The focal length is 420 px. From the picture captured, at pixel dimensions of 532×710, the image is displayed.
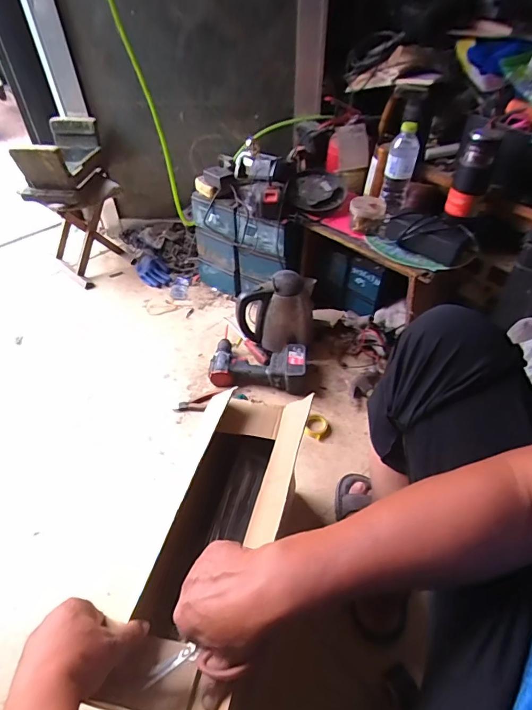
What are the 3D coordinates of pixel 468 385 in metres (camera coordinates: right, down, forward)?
(0.213, 0.032, 0.438)

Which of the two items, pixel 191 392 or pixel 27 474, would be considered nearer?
pixel 27 474

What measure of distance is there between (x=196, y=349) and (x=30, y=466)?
490 millimetres

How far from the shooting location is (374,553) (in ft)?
1.137

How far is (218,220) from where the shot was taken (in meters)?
1.194

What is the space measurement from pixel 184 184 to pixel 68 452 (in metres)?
0.944

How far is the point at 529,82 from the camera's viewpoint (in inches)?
40.75

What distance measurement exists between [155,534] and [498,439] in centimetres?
66.2

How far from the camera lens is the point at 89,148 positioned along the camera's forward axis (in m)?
1.340

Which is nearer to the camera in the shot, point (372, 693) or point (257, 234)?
point (372, 693)

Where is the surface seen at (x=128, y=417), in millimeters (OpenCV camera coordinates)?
(-334, 151, 1009)

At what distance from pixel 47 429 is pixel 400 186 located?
1.070 meters

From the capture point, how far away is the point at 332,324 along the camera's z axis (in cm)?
119.1

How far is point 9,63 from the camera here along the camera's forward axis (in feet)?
4.337

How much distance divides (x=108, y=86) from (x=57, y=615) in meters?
1.367

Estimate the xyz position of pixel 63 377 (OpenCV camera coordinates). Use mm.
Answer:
(-547, 61, 1126)

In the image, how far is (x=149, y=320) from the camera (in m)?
1.268

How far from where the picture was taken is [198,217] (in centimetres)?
124.2

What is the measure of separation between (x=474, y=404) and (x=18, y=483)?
92.0 centimetres

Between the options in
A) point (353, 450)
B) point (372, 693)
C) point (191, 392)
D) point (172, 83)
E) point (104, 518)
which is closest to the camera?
point (372, 693)

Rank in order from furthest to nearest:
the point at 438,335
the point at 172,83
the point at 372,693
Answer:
the point at 172,83
the point at 372,693
the point at 438,335

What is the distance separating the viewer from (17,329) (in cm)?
129.0

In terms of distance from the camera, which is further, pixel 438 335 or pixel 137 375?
pixel 137 375
